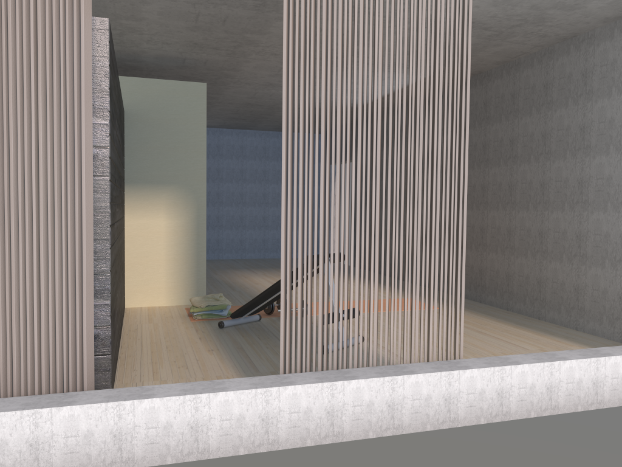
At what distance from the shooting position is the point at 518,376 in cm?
302

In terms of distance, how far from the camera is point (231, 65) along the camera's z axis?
630cm

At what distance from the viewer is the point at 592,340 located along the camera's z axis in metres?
4.68

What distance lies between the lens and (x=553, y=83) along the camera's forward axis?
5350mm

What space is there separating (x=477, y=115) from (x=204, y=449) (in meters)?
5.37

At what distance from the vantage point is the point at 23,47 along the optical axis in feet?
7.81

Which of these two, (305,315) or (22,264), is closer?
(22,264)

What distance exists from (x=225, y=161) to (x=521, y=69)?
6945 millimetres

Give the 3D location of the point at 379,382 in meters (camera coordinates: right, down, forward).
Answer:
(0.35, 0.76, 2.76)

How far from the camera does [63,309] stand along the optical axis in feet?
8.14

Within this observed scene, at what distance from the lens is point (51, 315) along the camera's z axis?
247cm

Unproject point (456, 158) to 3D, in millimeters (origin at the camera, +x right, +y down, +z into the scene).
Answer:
(829, -428, 3070)

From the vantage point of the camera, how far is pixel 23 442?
2267mm

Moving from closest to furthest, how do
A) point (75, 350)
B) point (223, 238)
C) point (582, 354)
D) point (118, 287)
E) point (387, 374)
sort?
point (75, 350)
point (387, 374)
point (582, 354)
point (118, 287)
point (223, 238)

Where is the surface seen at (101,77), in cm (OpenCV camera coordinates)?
(-115, -85, 295)

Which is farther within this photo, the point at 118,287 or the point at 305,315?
the point at 118,287

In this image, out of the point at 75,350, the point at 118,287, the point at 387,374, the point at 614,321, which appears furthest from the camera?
the point at 614,321

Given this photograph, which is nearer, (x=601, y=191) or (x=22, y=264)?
(x=22, y=264)

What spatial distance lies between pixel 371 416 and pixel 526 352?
2053 millimetres

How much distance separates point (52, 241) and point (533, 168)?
4.78 metres

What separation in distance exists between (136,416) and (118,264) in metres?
1.98

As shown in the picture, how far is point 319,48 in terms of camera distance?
279 centimetres

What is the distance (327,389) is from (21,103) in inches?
76.4
